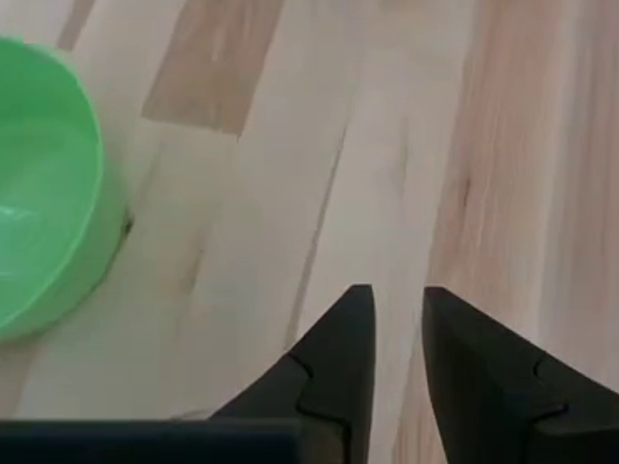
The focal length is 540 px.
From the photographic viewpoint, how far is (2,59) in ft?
0.68

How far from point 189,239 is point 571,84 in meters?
0.17

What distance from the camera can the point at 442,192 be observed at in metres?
0.21

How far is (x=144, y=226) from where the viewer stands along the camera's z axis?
0.732 ft

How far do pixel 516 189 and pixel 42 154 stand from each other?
198mm

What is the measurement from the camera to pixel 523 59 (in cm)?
22.8

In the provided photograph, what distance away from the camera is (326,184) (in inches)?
8.67

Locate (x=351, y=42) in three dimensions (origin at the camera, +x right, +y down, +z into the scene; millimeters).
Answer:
(19, -85, 239)

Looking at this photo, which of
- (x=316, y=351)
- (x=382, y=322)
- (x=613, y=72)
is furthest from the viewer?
(x=613, y=72)

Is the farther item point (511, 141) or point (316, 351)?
point (511, 141)

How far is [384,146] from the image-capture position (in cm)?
22.3

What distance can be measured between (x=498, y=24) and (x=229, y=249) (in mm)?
154

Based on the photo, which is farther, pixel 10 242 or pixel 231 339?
pixel 10 242

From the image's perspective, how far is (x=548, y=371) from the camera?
68mm

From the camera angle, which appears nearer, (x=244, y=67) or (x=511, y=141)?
(x=511, y=141)

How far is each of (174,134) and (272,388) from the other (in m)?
0.19

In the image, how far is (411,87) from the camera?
230mm

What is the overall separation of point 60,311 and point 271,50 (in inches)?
5.41

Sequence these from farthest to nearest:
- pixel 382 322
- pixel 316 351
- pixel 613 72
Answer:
pixel 613 72 → pixel 382 322 → pixel 316 351

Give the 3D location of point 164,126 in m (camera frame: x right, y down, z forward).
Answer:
(-0.062, -0.046, 0.236)

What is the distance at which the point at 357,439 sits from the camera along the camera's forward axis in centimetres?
7.0

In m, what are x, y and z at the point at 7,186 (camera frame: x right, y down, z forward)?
(-0.126, -0.019, 0.233)

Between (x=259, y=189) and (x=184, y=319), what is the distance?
0.193 feet
